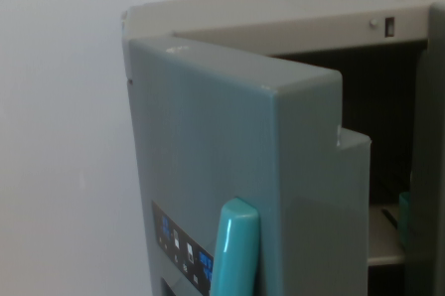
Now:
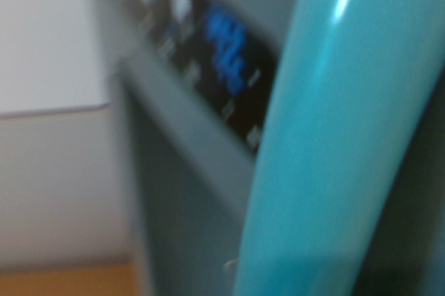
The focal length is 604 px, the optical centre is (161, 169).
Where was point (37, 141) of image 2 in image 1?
out of view
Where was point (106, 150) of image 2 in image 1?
out of view
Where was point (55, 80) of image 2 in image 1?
out of view
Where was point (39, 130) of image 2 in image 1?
out of view
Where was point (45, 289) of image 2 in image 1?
out of view
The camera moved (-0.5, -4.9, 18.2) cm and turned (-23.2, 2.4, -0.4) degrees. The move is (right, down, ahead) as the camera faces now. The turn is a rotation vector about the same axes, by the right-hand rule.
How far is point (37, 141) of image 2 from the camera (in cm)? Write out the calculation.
Match in image 1: out of view, so can't triangulate
Estimated depth ≈ 53.0 cm
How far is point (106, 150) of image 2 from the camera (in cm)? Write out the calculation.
Match in image 1: out of view, so can't triangulate
Estimated depth ≈ 54.2 cm
